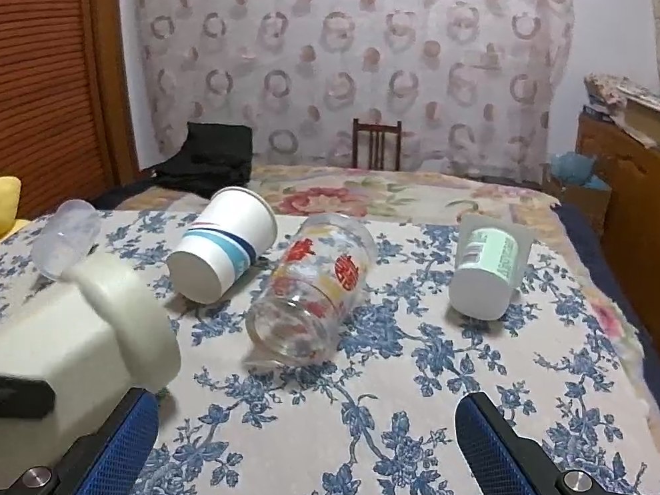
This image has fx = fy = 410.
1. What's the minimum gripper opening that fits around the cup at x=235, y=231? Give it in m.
0.056
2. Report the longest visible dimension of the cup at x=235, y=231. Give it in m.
0.103
